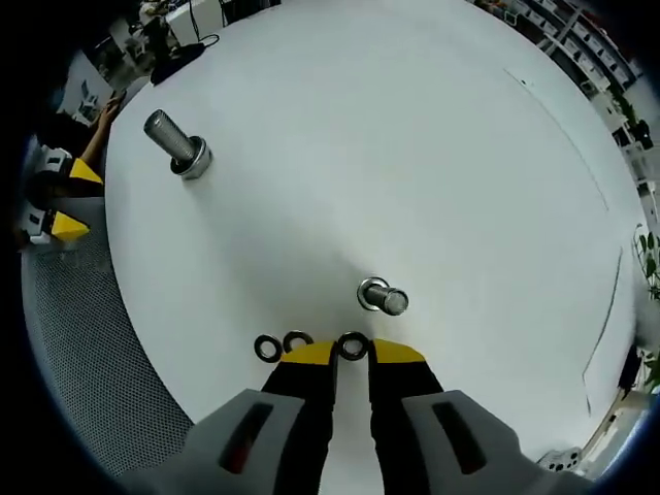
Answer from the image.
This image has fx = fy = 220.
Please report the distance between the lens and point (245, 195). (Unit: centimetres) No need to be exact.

14 centimetres

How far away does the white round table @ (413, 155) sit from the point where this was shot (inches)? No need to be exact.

6 inches

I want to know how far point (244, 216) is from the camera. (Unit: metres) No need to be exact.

0.14 metres

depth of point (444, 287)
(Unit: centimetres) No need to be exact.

13 centimetres

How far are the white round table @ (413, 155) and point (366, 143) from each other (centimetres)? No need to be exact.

4 centimetres

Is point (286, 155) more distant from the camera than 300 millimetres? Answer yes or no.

no

